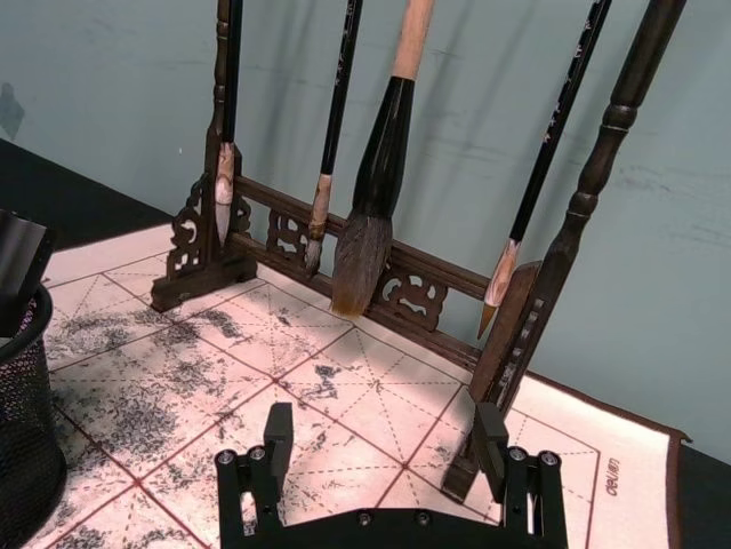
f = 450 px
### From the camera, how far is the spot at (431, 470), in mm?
About 262 millimetres

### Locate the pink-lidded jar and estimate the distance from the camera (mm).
Not in view

